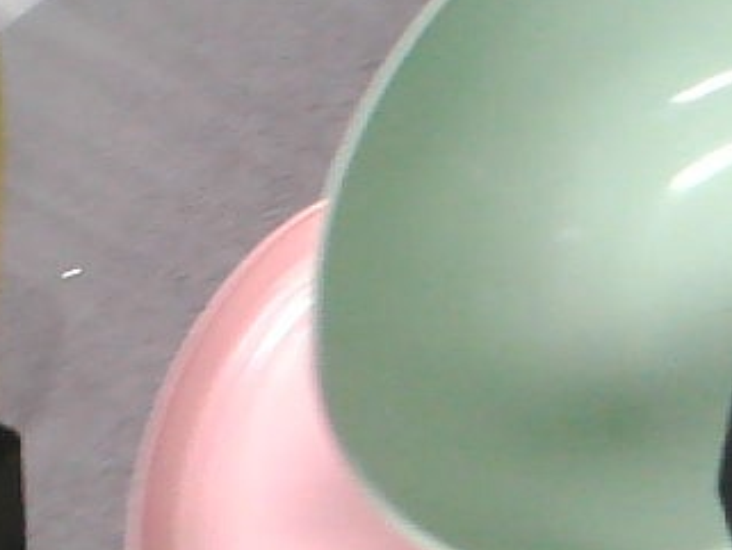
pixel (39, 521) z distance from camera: 23 inches
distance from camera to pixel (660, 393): 13 inches
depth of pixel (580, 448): 12 inches
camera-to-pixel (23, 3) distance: 41 inches
